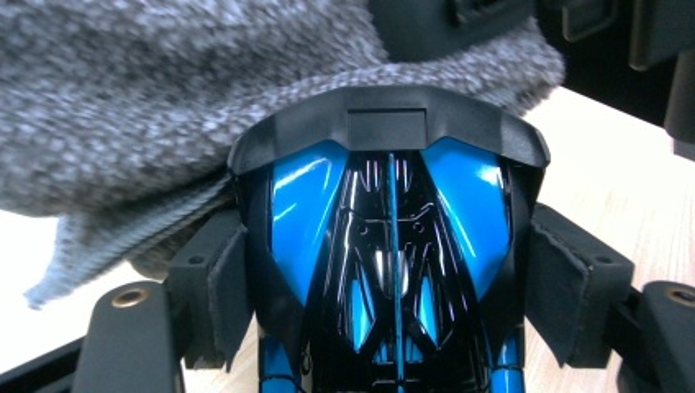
Give the depth of the point at column 217, row 121 relative to the camera. Use cm.
=> 8.5 cm
Give the depth of the glossy blue-and-black toy car at column 394, row 271 relative to the camera. Use cm.
=> 7.5 cm
Give the depth of the point at column 240, row 365 relative to the camera. Use cm.
=> 18.5 cm
Give the depth of the point at column 323, row 197 relative to the camera. Use cm.
=> 7.7 cm
Give the depth of the point at column 600, row 352 relative to the camera. Use cm.
=> 6.4 cm
Give the depth of the point at column 222, row 339 relative to the camera. Use cm.
=> 6.7 cm
Is the point at column 340, row 315 less than 10 cm away from where the picture was taken?
=> yes
